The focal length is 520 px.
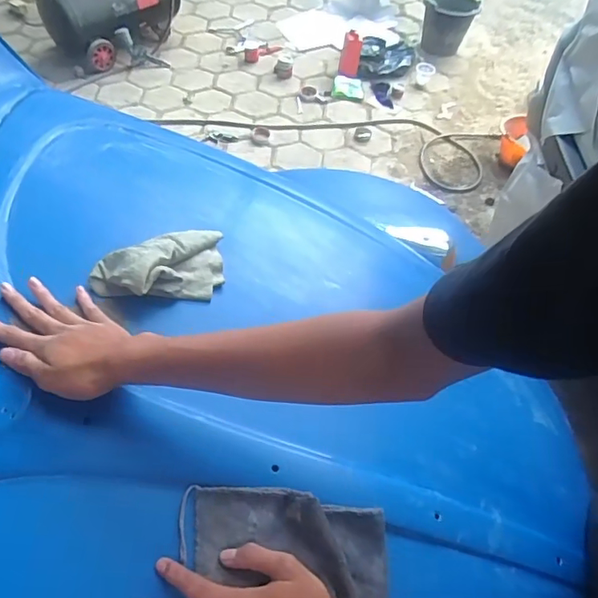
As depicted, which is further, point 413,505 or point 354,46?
point 354,46

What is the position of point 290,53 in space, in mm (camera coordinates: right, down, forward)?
(-43, -1170, 2476)

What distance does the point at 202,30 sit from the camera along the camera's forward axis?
2.581 m

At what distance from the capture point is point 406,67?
2.372m

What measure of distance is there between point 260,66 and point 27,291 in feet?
7.092

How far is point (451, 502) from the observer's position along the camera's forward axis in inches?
22.25

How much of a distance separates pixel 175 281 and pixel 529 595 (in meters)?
0.515

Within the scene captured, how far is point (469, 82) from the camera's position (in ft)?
7.960

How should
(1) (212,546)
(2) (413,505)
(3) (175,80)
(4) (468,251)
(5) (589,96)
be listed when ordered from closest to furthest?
1. (1) (212,546)
2. (2) (413,505)
3. (4) (468,251)
4. (5) (589,96)
5. (3) (175,80)

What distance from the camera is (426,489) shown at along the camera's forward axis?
0.562m

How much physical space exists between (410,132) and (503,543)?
188.4 cm

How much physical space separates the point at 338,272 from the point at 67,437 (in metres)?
0.394

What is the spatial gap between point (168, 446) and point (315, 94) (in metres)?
2.047

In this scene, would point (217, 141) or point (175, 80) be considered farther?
point (175, 80)

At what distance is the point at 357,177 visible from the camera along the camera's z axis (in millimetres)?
1075

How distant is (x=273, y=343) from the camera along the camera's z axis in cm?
42.4

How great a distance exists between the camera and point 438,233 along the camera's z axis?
944 mm

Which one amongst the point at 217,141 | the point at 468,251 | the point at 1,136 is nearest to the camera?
the point at 1,136

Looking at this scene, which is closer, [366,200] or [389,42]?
[366,200]

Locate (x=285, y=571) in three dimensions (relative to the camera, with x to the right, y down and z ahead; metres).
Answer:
(-0.012, 0.233, 0.439)

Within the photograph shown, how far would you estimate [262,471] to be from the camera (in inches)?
19.84

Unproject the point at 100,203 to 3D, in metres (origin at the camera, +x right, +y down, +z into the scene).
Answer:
(-0.256, -0.123, 0.661)

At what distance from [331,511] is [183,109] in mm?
2036
